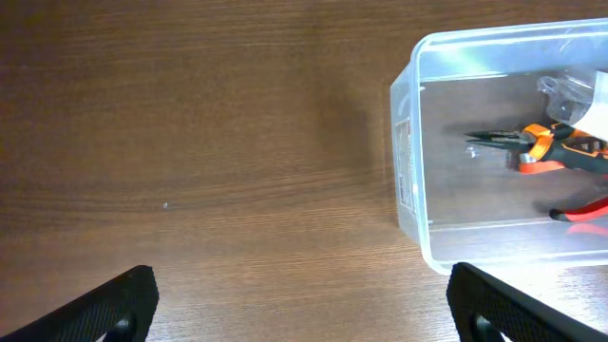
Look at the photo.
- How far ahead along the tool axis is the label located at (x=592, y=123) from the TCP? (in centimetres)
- 20.4 centimeters
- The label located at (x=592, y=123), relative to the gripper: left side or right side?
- right
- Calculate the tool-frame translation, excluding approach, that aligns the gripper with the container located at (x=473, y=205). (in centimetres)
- right: 18.2 centimeters, down: 10.7 centimeters
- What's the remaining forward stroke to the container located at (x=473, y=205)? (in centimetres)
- 21.1 centimeters
